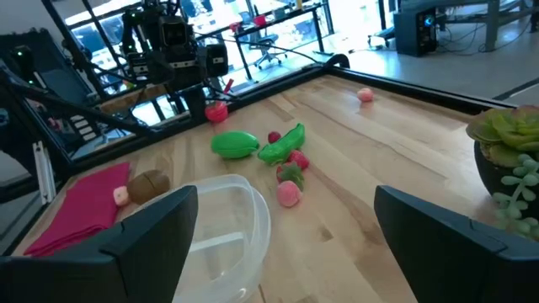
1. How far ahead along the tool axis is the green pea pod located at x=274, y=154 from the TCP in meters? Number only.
0.297
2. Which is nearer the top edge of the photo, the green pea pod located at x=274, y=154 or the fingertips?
the green pea pod located at x=274, y=154
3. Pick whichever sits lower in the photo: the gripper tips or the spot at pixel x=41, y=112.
the gripper tips
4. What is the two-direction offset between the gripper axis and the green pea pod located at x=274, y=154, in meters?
0.003 left, then 0.099 down
